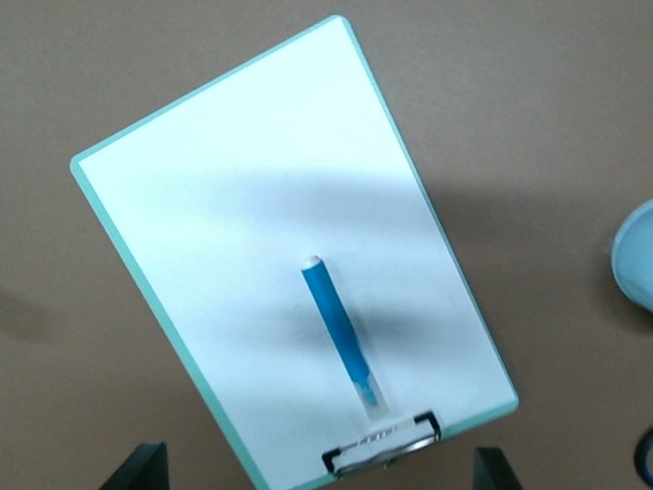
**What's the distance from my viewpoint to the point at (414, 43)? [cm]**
34.6 cm.

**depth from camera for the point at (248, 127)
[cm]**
36.8 cm.

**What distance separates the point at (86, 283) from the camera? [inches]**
16.0 in.

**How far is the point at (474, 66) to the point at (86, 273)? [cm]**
31.8 cm.

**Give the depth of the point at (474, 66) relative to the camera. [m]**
0.344 m.

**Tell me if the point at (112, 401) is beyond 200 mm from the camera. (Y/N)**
Y.

